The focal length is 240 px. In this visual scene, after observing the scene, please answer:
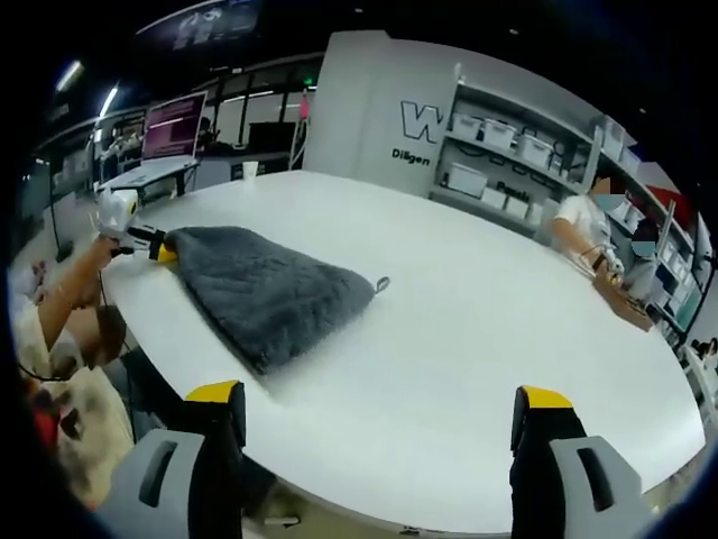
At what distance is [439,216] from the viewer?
2.937 feet

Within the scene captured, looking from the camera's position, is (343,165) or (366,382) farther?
(343,165)

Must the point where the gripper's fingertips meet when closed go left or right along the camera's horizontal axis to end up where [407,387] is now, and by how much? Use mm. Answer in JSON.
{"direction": "right", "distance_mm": 27}

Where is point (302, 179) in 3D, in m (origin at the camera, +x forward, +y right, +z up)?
(1.040, -0.333, 0.485)

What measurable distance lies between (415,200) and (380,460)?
1062 millimetres

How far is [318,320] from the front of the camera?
0.830ft

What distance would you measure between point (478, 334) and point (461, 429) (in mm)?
165

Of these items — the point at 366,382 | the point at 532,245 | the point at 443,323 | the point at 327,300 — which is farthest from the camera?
the point at 532,245

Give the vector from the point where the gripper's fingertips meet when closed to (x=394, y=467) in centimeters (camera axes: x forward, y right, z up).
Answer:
(2.5, 0.8, -10.3)

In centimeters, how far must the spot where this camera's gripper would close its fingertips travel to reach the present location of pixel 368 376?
11.7

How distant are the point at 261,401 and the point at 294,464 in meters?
0.068

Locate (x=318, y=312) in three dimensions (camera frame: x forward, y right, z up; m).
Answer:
(0.258, -0.059, -0.037)

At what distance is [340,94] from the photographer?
2218mm

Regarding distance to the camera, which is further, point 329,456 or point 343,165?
point 343,165

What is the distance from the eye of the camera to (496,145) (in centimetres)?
165.8

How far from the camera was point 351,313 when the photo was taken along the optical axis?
299 mm

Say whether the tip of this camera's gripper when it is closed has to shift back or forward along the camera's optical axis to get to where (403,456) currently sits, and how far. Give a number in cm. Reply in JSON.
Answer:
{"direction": "forward", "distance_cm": 3.5}

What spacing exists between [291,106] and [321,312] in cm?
420.0

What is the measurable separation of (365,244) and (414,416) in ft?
1.253

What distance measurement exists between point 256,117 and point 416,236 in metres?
4.436

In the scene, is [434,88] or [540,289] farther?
[434,88]

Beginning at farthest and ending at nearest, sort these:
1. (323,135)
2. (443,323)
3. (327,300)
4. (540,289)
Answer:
1. (323,135)
2. (540,289)
3. (443,323)
4. (327,300)

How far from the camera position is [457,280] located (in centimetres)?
45.8

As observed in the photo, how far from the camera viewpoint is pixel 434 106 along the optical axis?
2137 millimetres

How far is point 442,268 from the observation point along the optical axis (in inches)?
19.08

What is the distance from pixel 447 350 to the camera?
286mm

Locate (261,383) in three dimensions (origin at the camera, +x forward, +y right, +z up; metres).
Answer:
(0.198, -0.106, -0.101)
